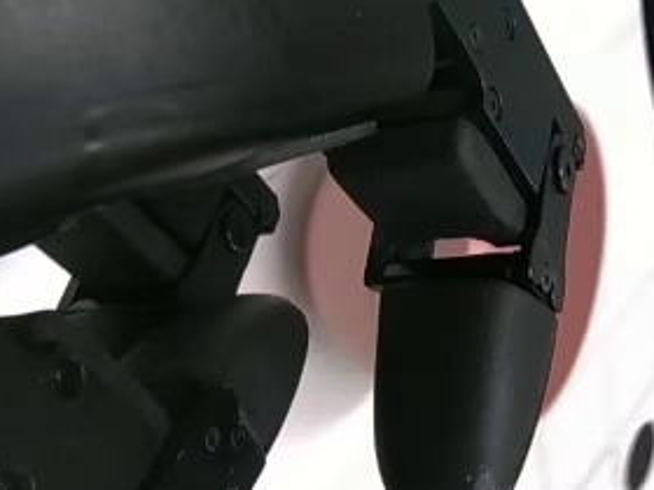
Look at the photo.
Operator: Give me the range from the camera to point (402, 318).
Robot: Close to 140 millimeters.
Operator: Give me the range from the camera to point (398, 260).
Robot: Close to 144 millimeters.
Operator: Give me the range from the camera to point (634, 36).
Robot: Close to 548 millimeters.
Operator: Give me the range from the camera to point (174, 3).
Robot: Close to 72 millimeters.
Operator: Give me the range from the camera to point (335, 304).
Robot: Close to 353 millimeters.
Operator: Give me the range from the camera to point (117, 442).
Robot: Close to 95 millimeters.
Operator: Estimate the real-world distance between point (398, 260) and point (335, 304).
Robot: ~209 millimeters
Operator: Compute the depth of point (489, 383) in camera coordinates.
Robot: Depth: 130 millimeters.
